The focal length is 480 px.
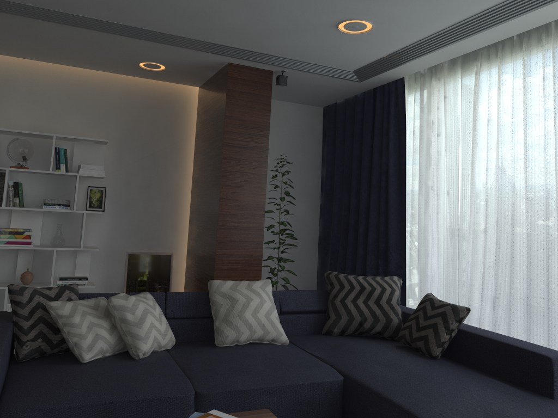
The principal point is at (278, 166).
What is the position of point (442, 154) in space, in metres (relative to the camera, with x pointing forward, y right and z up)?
(4.20, 1.43, 0.10)

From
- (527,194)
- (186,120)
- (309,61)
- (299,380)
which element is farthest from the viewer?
(186,120)

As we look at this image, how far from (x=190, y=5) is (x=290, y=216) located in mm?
3092

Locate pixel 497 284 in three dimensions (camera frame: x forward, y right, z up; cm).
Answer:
(355, 161, -88)

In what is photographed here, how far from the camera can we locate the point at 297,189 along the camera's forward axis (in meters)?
5.85

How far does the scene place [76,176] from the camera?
4.87 meters

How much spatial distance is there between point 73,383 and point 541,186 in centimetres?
313

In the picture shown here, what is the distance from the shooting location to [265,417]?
6.30 ft

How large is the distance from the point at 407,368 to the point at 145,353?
4.78ft

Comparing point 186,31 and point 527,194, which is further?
point 186,31

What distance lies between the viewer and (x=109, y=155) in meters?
5.09

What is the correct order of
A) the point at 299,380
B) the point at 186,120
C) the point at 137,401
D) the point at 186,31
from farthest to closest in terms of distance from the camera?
the point at 186,120 → the point at 186,31 → the point at 299,380 → the point at 137,401

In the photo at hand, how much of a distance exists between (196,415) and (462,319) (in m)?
1.84

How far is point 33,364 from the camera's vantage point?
2495 mm

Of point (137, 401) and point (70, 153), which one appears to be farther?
point (70, 153)

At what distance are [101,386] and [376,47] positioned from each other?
3063 millimetres

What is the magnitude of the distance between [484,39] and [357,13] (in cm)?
106

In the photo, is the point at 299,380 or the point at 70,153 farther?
the point at 70,153

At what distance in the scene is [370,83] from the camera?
492 cm

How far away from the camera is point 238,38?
152 inches

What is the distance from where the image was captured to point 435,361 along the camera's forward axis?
114 inches

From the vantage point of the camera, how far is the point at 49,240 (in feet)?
15.7

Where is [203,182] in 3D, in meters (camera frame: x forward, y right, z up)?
(4.88, -0.76, -0.16)
